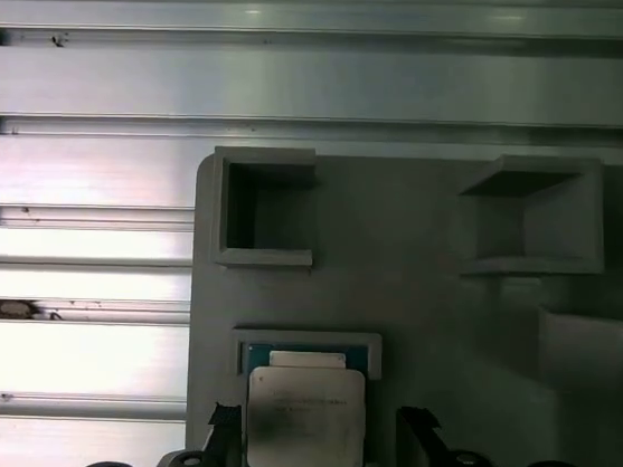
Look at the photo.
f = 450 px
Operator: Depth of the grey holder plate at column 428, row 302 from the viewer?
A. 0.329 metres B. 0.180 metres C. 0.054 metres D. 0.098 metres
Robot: B. 0.180 metres
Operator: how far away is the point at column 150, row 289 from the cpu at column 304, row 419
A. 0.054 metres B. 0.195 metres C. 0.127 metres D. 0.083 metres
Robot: D. 0.083 metres
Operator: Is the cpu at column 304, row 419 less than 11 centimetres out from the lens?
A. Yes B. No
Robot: B. No
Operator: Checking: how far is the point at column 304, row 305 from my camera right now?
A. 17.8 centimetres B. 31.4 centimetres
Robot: A. 17.8 centimetres
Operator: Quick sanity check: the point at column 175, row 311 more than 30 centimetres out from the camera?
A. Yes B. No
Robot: B. No
